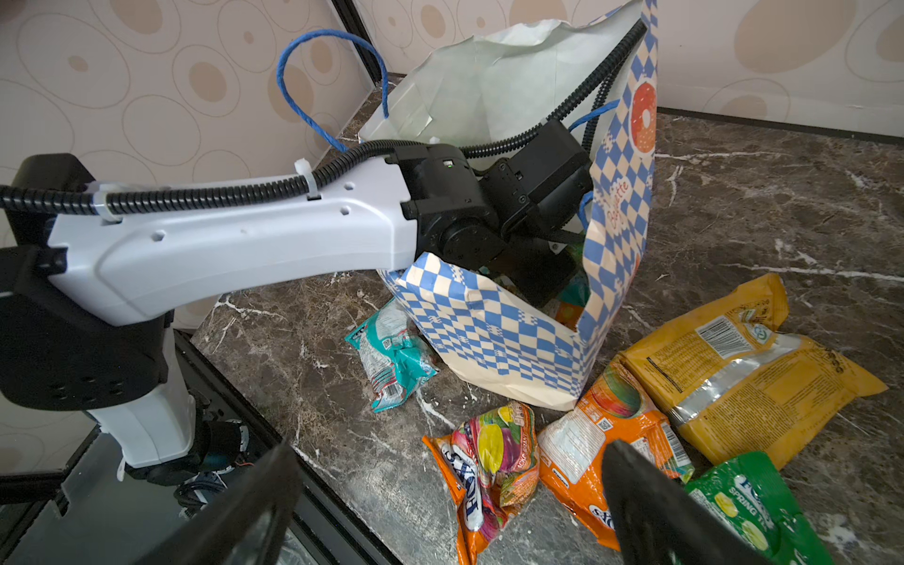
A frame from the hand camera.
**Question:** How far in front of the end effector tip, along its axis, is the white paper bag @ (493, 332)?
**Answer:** 5.0 in

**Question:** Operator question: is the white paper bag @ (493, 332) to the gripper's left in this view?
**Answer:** No

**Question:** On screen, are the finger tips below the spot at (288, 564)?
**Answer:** No

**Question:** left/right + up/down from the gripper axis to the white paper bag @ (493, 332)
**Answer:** Right by 1.2 in / down by 1.8 in

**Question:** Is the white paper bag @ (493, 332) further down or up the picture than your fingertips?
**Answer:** Up

